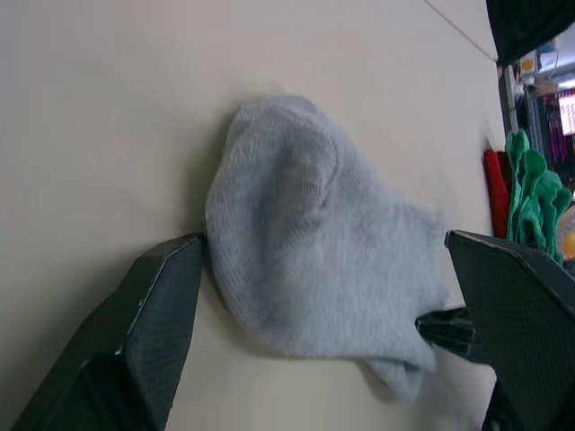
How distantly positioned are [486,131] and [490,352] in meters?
0.415

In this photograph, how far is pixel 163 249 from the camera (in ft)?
0.249

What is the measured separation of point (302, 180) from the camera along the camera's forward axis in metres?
0.091

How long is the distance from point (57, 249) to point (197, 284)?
0.031m

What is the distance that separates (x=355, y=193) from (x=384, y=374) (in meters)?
0.085

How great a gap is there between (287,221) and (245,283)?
20 millimetres

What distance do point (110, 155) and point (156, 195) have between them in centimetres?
1.5

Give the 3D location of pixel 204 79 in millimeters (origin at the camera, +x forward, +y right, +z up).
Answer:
(109, -25, 41)

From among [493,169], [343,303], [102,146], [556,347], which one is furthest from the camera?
[493,169]

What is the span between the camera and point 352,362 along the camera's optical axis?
15.1 centimetres

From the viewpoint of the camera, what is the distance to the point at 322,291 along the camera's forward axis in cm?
11.2

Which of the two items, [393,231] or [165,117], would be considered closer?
[165,117]

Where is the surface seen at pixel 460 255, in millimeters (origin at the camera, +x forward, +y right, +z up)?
(96, 47, -11)

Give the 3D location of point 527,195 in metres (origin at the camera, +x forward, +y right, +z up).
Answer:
(0.364, 0.251, 0.020)

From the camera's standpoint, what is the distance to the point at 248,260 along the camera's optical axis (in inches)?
3.74

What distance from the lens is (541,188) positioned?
0.383m

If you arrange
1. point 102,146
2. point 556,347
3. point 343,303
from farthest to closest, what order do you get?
point 343,303 > point 102,146 > point 556,347

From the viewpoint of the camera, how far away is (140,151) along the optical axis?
9.3cm

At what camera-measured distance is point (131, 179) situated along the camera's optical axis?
91 millimetres

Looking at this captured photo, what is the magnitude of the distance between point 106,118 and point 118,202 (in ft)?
0.069

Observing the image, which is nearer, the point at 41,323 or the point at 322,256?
the point at 41,323

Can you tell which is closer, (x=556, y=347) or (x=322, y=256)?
(x=556, y=347)

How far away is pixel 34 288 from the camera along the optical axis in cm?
7.3
